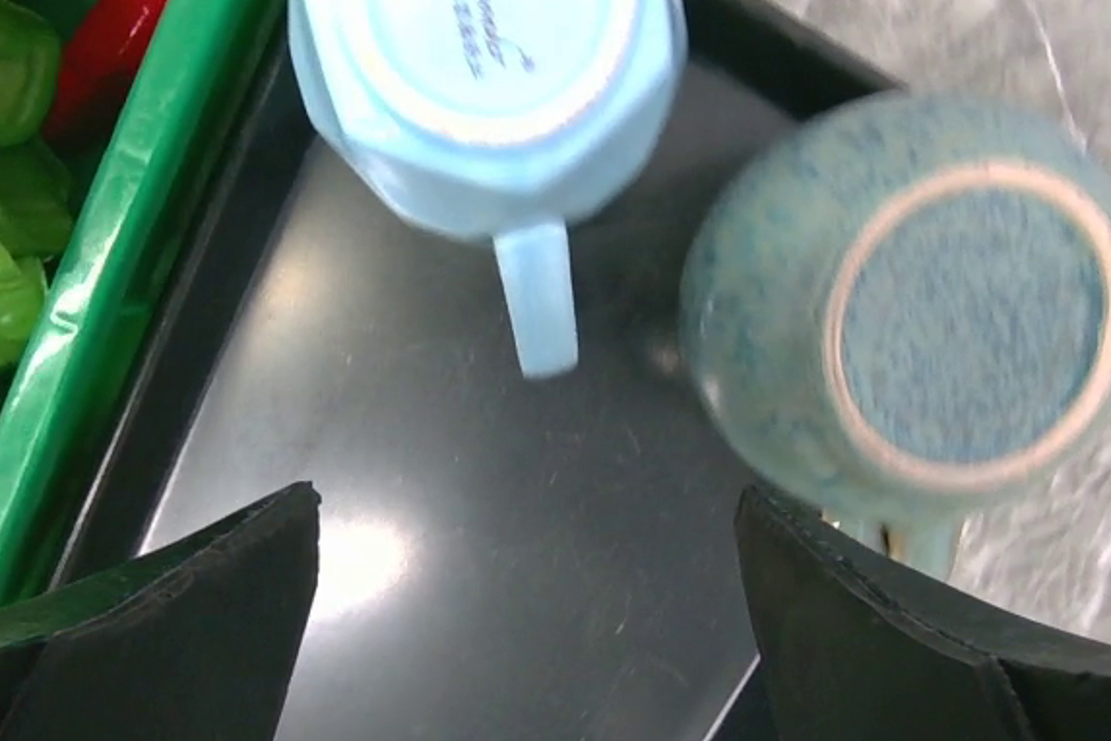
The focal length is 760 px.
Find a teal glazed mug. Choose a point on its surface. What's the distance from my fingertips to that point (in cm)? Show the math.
Where the fingertips would meet: pixel (526, 504), depth ≈ 14.9 cm
Teal glazed mug: pixel (912, 288), depth ≈ 16.2 cm
Ahead = object depth - fingertip depth = 16.2 - 14.9 = 1.3 cm
Right of the fingertips ≈ 8.2 cm
Down from the fingertips ≈ -4.4 cm
Total distance = sqrt(ahead^2 + right^2 + down^2) = sqrt(1.3^2 + 8.2^2 + (-4.4)^2) = 9.4 cm
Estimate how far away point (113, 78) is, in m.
0.191
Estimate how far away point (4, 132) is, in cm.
17.6
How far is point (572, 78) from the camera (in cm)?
12.3
